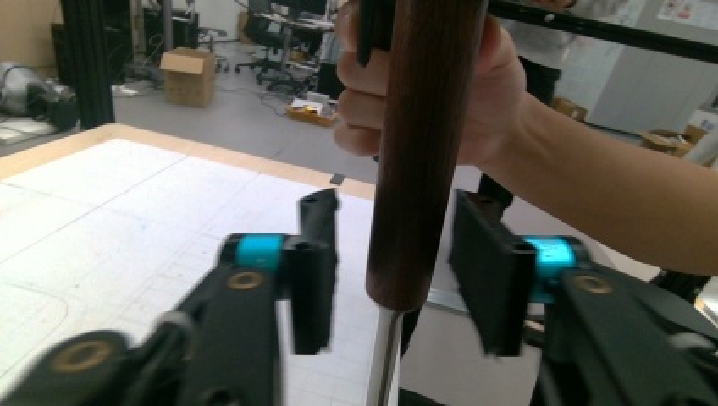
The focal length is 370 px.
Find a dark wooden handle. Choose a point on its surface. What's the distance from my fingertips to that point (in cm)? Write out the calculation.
Where the fingertips would meet: at (390, 227), depth: about 11.4 cm
Dark wooden handle: at (437, 24), depth: about 7.3 cm
Forward = object depth - fingertip depth = 7.3 - 11.4 = -4.1 cm
Right of the fingertips: about 0.6 cm
Down from the fingertips: about -4.3 cm
Straight-line distance = sqrt(forward^2 + right^2 + down^2) = sqrt((-4.1)^2 + 0.6^2 + (-4.3)^2) = 6.0 cm
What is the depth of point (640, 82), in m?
3.557
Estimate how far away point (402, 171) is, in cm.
8.6
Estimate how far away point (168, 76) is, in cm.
277.2
